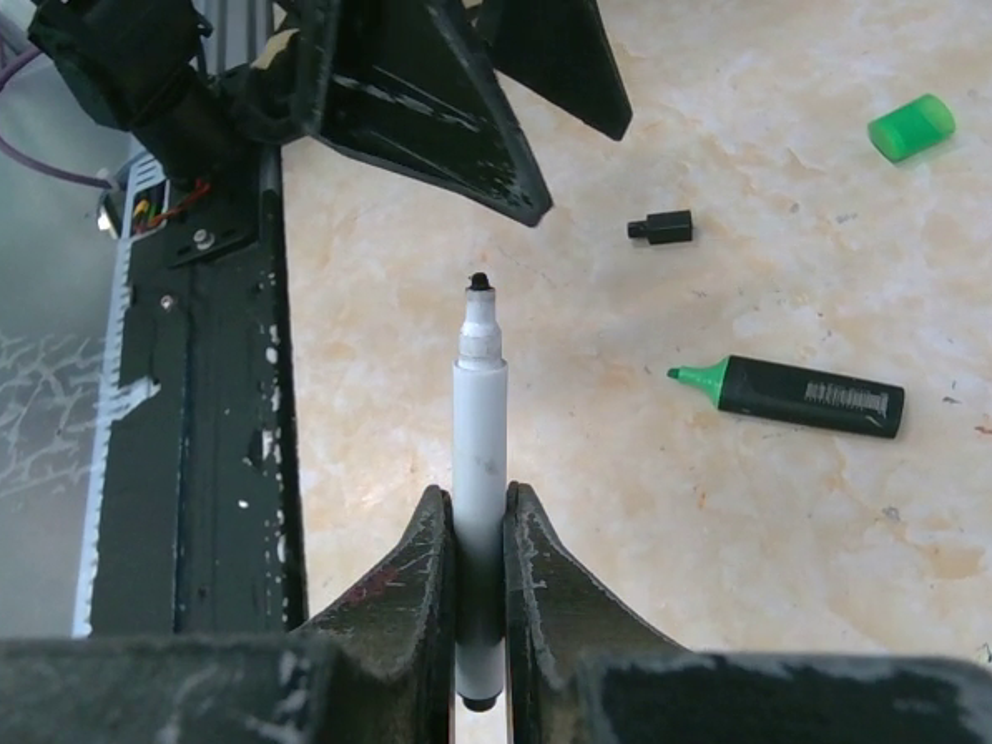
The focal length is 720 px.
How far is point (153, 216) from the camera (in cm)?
52.2
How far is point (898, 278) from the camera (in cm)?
33.5
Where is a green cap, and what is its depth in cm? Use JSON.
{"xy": [909, 128], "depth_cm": 35.6}
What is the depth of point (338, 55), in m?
0.218
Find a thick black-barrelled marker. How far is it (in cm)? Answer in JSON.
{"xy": [758, 389], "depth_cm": 31.4}
